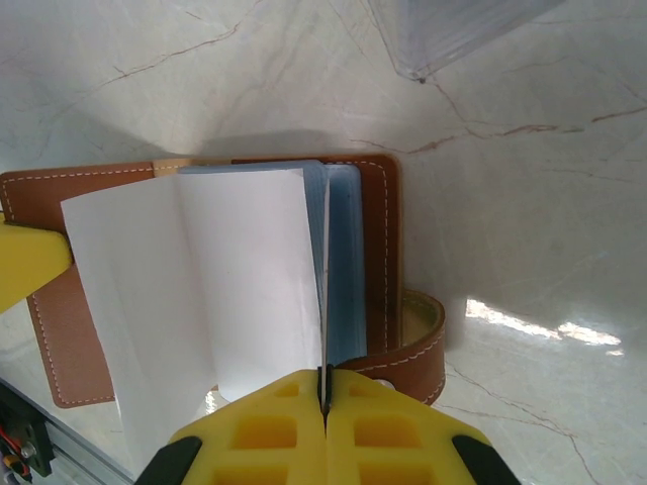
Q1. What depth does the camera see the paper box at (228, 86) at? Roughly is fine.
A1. No paper box in view

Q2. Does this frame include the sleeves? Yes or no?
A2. Yes

